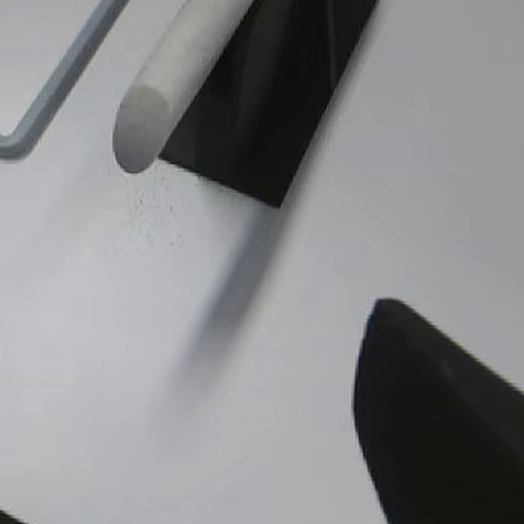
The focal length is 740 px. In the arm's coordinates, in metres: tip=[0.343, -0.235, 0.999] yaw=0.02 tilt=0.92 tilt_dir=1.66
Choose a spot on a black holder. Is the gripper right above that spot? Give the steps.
Black holder: at (246, 131)
Going straight down, the gripper lands at: (208, 514)
Gap right in the picture ≈ 0.028 m
Gap up in the picture ≈ 0.174 m
Picture right, in the arm's axes = (cos(yaw), sin(yaw)) = (cos(0.02), sin(0.02)) = (1.000, 0.020)
Picture up, in the arm's axes = (-sin(yaw), cos(yaw)) = (-0.020, 1.000)
Move = gap right · picture right + gap up · picture up = 0.028 · (1.000, 0.020) + 0.174 · (-0.020, 1.000) = (0.025, 0.175) m
Target = tip + move = (0.343, -0.235) + (0.025, 0.175) = (0.368, -0.060) m
Length of the move = √(0.025² + 0.175²) = 0.177 m
Lined up (within 0.02 m)? 0.177 ≥ 0.02, so no
